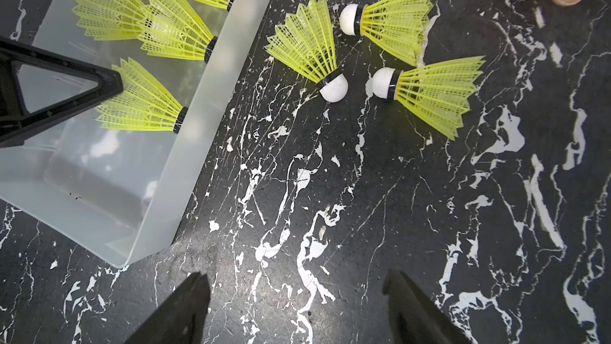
- Project the fingertip-to-frosted translucent plastic storage box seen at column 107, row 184 vector onto the approach axis: how long is it?
- Approx. 15.2cm.
- How far should you strafe to line up with the neon yellow-green plastic shuttlecock seen at column 107, row 10?
- Left by 17.7cm.
- Would lining up on the frosted translucent plastic storage box mean heading right? Answer yes or no.
- No.
- How far must you still advance to be level with the neon yellow-green plastic shuttlecock seen at column 107, row 10?
- Approx. 18.9cm.
- From the gripper's perspective, how far above or below its aim is the neon yellow-green plastic shuttlecock seen at column 107, row 10?
- Up by 9.1cm.
